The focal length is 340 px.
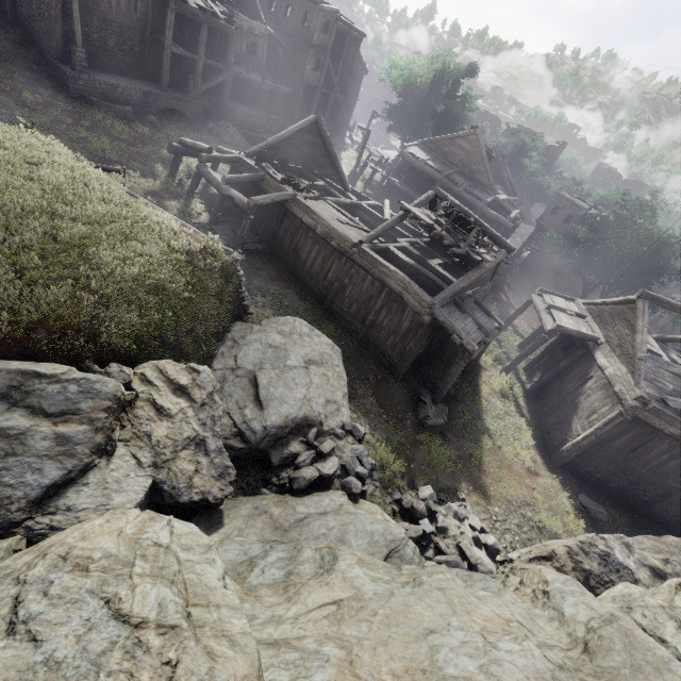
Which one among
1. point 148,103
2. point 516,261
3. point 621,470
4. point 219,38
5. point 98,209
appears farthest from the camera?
point 516,261

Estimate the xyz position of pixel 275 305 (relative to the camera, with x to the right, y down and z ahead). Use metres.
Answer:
(-2.99, -1.58, 15.55)

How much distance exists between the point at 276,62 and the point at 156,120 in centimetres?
1460

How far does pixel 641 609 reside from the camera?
8328 mm

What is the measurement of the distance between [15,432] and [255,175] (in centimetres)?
1558

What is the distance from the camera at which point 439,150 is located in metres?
30.4

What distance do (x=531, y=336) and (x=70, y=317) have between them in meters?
24.5

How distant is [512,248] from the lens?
15.8m

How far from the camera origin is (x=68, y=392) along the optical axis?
21.3ft

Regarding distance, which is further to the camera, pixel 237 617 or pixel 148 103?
pixel 148 103

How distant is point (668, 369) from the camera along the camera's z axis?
14.5 m

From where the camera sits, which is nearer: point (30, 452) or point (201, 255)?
point (30, 452)

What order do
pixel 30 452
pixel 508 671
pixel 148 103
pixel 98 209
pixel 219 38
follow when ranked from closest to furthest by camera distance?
pixel 508 671 → pixel 30 452 → pixel 98 209 → pixel 148 103 → pixel 219 38

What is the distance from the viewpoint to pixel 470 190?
28.1 metres

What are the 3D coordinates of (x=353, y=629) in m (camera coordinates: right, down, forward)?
(0.21, 4.45, 5.25)

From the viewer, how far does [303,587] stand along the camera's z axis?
5961mm

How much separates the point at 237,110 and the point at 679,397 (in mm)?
33164

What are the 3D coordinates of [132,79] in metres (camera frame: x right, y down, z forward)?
(-13.86, -17.41, 22.69)

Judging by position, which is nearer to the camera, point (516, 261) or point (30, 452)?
point (30, 452)

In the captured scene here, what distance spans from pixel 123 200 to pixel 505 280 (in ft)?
107

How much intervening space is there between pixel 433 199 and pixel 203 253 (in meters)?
12.6

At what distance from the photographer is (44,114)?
17.6 meters

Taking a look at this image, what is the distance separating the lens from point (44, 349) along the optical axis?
7.14m
